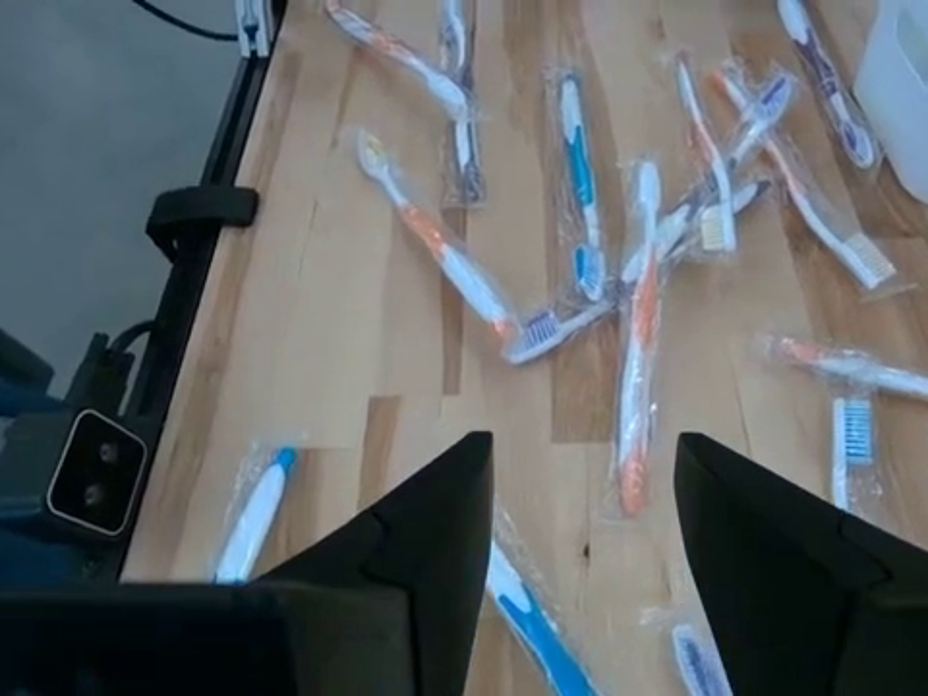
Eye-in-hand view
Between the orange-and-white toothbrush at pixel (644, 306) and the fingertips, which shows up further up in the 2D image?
the orange-and-white toothbrush at pixel (644, 306)
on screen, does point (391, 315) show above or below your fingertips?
above
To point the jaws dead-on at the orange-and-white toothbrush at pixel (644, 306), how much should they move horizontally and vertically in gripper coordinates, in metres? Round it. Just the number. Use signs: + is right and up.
[0.05, -0.03]
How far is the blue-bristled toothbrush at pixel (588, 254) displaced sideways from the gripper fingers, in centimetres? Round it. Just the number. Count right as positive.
2
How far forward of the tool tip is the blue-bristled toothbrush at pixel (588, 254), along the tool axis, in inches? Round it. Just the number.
9
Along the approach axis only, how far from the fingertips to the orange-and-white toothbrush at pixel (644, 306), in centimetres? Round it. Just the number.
20
